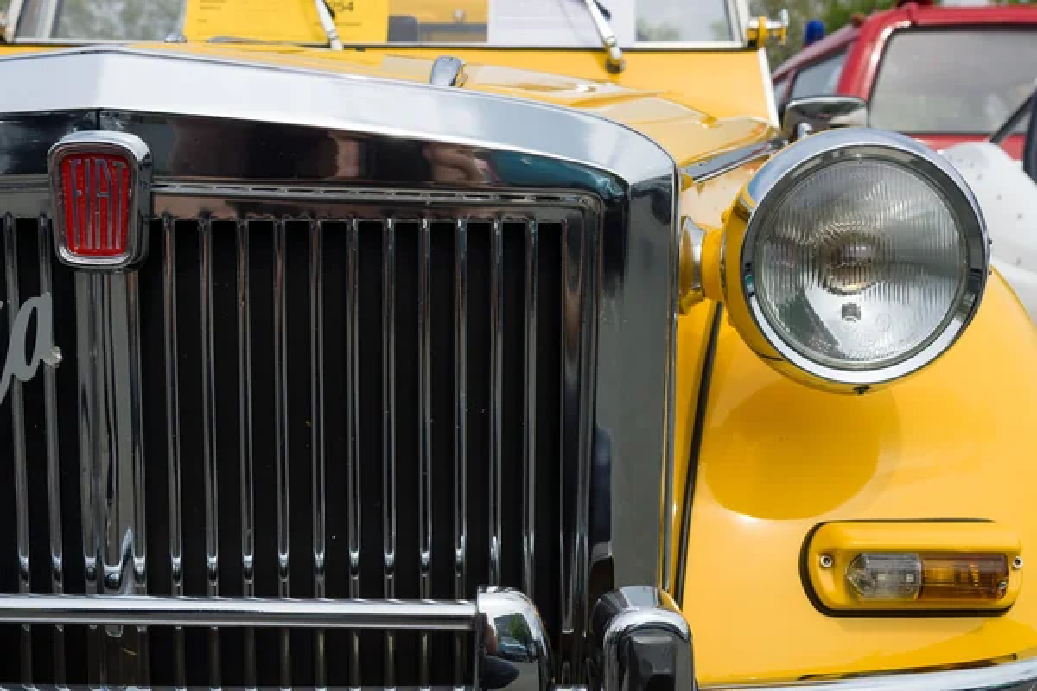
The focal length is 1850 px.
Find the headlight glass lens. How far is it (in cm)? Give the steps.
Pixel: (859, 265)
Edge pixels: (768, 320), (949, 208)
Apparent size = √((949 - 768)² + (320 - 208)²) = 213 px
Real size ≈ 15.2 cm
Depth = focal length · real size / apparent size = 1850 · 15.2 / 213 = 132.0 cm
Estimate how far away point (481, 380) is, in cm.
135.0
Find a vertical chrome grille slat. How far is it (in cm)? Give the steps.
Pixel: (280, 434)
Edge pixels: (280, 220), (284, 686)
Apparent size = √((284 - 280)² + (686 - 220)²) = 466 px
Real size ≈ 33.4 cm
Depth = focal length · real size / apparent size = 1850 · 33.4 / 466 = 132.6 cm
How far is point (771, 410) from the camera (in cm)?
141.8
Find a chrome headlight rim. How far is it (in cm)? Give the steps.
Pixel: (887, 152)
Edge pixels: (797, 142), (946, 349)
Apparent size = √((946 - 797)² + (349 - 142)²) = 255 px
Real size ≈ 17.8 cm
Depth = focal length · real size / apparent size = 1850 · 17.8 / 255 = 129.1 cm
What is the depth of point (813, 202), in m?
1.30
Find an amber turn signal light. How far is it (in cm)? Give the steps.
Pixel: (913, 567)
Edge pixels: (804, 567), (1022, 567)
Apparent size = 1022 - 804 = 218 px
Real size ≈ 15.7 cm
Depth = focal length · real size / apparent size = 1850 · 15.7 / 218 = 133.2 cm
